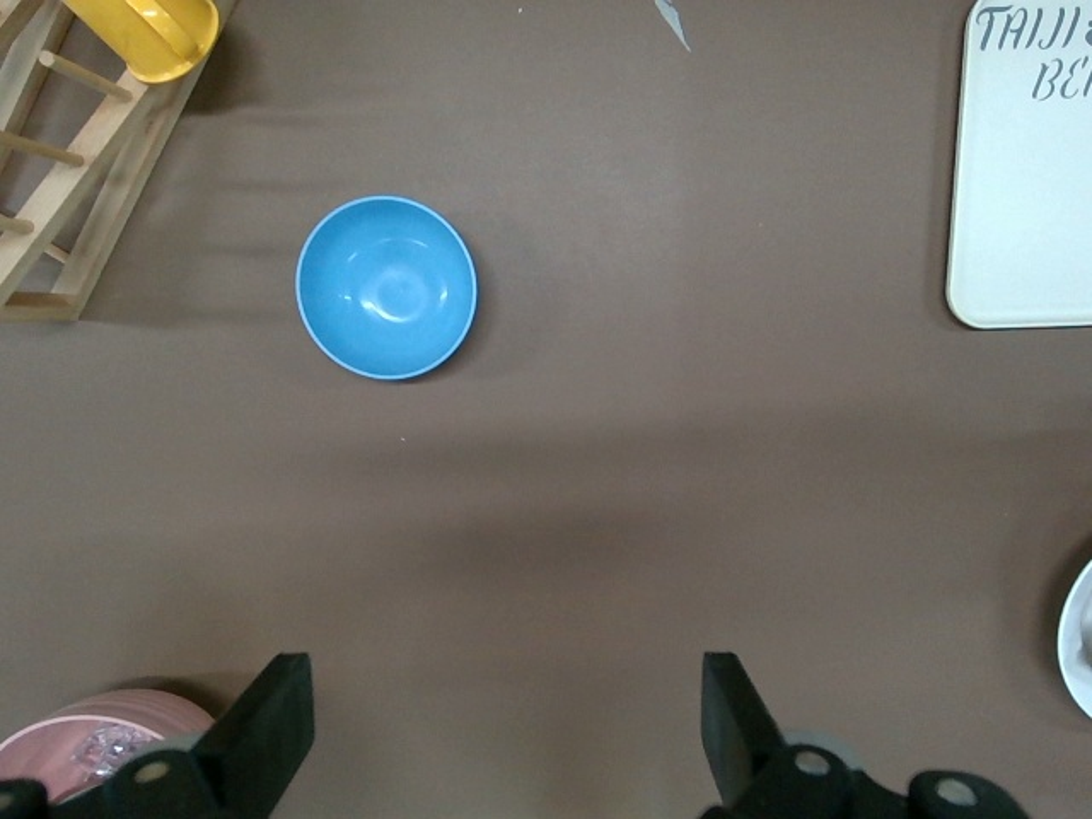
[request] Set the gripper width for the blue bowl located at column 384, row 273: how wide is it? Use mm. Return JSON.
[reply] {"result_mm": 135}
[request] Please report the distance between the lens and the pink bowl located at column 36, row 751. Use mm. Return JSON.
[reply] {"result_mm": 578}
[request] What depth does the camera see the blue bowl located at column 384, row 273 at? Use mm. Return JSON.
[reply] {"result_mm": 533}
